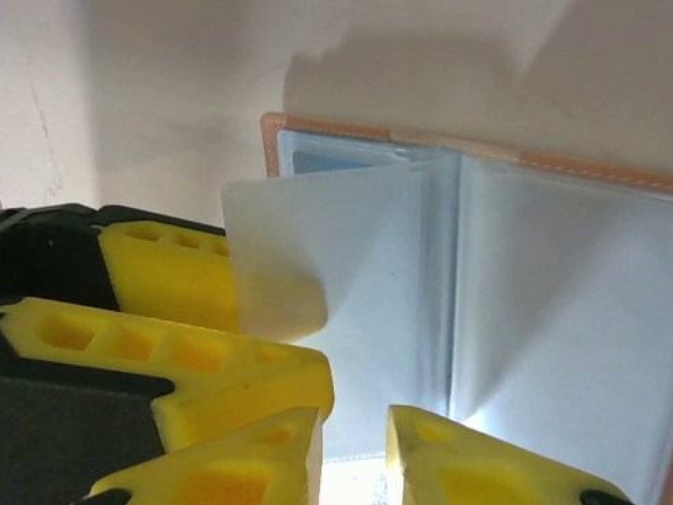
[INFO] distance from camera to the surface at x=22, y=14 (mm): 350
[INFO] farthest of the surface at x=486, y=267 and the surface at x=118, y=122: surface at x=118, y=122
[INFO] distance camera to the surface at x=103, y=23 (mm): 275
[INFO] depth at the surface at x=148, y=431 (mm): 91
